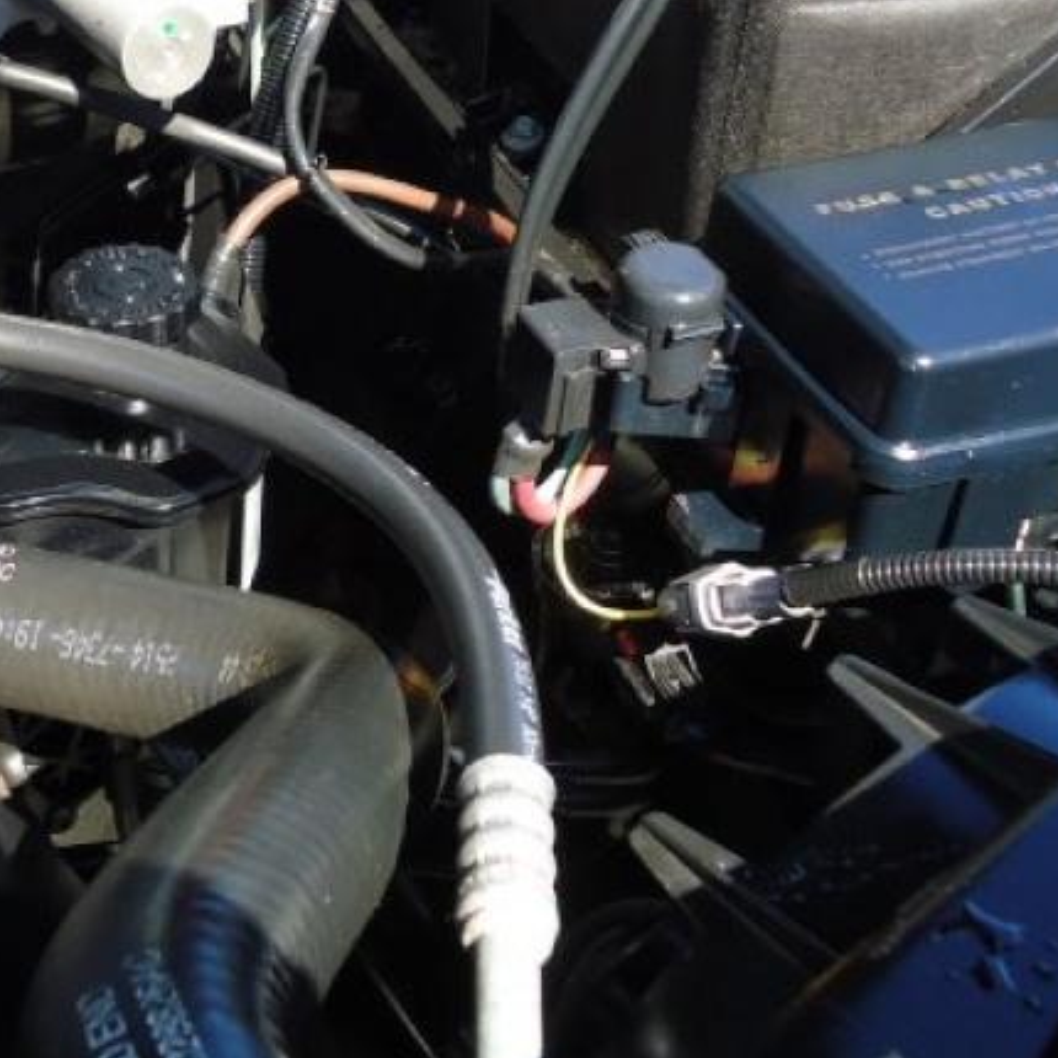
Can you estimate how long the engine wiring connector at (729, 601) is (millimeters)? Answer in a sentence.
My estimate is 48 mm.
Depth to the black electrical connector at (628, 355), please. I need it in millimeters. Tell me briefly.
Approximately 812 mm.
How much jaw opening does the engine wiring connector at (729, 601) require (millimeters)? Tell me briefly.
Something like 23 mm.
